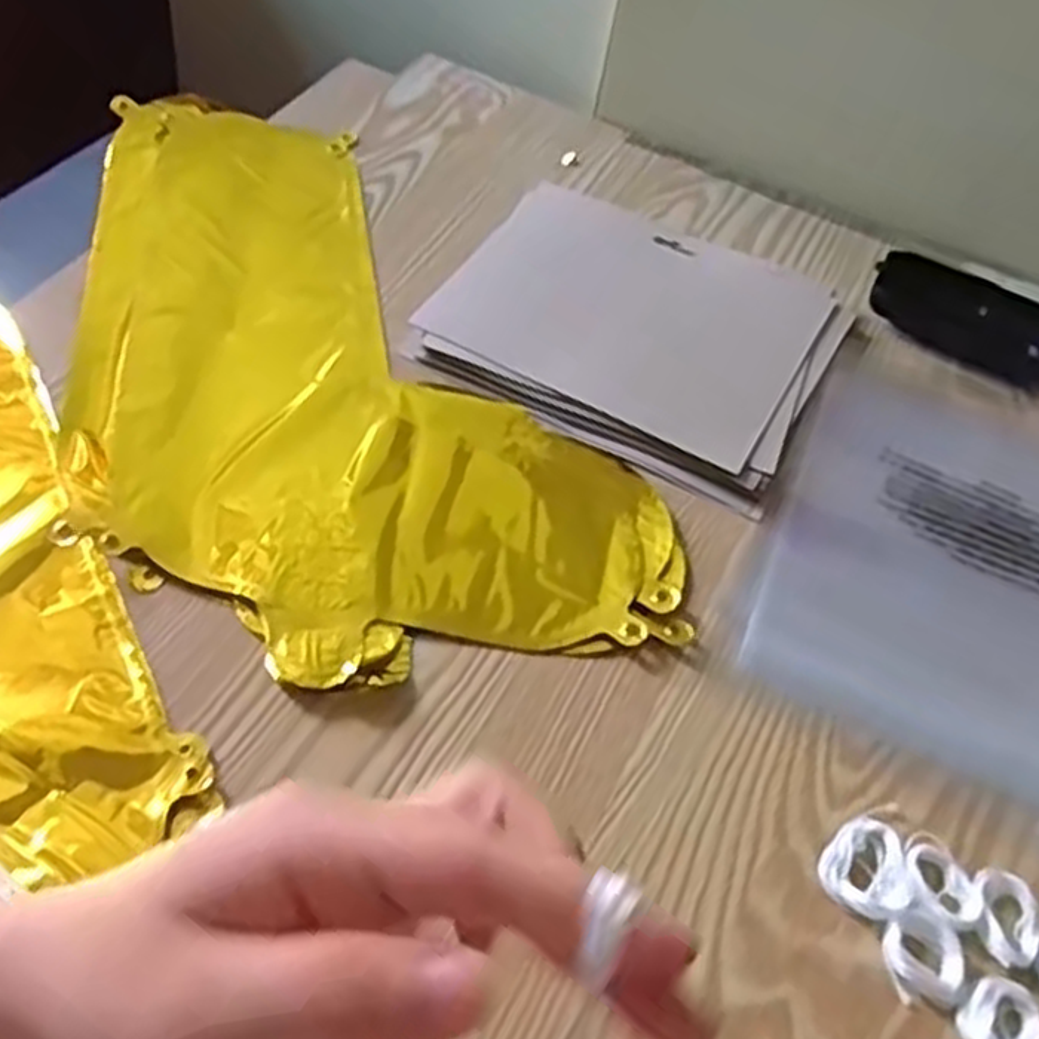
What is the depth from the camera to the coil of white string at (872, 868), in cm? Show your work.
Edge pixels: (865, 814), (865, 918)
Actual size across the line of sight ≈ 3.9 cm
Size in the image = 918 - 814 = 104 px
Focal length ≈ 1050 px
Distance from the camera = focal length * actual size / size in the image = 1050 * 3.9 / 104 = 39.4 cm
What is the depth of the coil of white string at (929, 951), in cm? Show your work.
Edge pixels: (924, 906), (925, 1000)
Actual size across the line of sight ≈ 3.3 cm
Size in the image = sqrt((925 - 924)^2 + (1000 - 906)^2) = 94 px
Distance from the camera = focal length * actual size / size in the image = 1050 * 3.3 / 94 = 36.9 cm
